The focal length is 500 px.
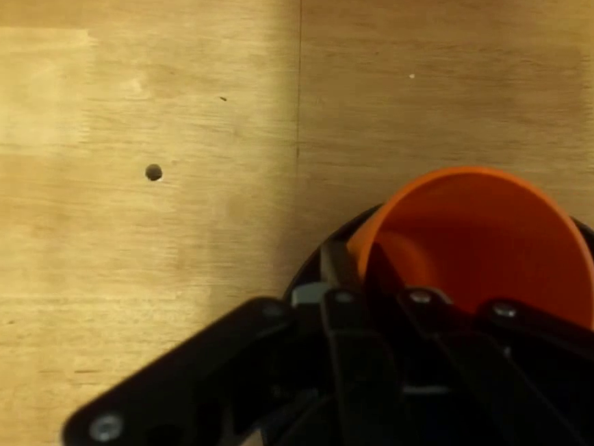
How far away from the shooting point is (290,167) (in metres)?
0.281

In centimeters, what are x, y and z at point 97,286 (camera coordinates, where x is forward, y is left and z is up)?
(26.2, 10.7, -3.4)

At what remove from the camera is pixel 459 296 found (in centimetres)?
22.1

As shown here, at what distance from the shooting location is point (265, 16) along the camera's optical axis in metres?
0.294

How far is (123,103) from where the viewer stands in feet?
0.918

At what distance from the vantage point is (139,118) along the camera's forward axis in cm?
27.9

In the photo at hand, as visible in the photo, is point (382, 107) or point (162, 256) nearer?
point (162, 256)

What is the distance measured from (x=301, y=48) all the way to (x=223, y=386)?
0.236m

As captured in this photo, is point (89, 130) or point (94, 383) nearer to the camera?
point (94, 383)

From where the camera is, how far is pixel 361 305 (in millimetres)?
125

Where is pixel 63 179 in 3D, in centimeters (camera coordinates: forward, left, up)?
(27.0, 12.9, 2.4)

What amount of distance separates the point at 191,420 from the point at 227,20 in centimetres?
25.7

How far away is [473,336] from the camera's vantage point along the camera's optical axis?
4.17 inches

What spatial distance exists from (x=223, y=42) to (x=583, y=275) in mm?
219

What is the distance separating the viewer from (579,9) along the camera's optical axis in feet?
1.009

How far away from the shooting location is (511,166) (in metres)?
0.290

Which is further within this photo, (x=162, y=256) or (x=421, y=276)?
(x=162, y=256)

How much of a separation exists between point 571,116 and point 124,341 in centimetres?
27.8

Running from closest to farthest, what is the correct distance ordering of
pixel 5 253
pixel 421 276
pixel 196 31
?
pixel 421 276 → pixel 5 253 → pixel 196 31

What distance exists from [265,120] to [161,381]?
21.0 centimetres

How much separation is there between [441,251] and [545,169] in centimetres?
10.5

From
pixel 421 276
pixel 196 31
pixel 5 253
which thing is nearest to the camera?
pixel 421 276

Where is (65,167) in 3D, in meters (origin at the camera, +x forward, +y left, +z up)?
(0.271, 0.129, 0.031)
